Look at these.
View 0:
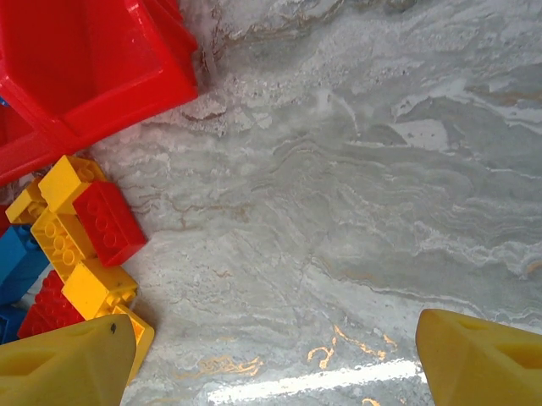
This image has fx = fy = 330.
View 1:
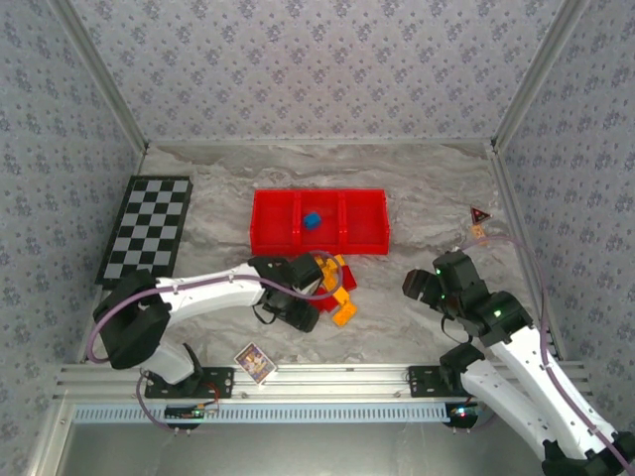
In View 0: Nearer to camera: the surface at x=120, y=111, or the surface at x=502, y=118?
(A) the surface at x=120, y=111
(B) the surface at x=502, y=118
(B)
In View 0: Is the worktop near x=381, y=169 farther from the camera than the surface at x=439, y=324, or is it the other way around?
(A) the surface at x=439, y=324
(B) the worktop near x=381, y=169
(B)
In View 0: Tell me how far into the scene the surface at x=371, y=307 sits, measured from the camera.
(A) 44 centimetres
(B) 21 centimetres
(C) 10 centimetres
(B)
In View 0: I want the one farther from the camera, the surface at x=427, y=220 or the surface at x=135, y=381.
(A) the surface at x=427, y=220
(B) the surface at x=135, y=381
(B)
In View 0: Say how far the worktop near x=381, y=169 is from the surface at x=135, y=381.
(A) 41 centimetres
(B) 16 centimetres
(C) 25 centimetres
(C)
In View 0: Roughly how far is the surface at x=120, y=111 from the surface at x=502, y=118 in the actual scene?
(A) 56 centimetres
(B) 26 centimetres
(B)
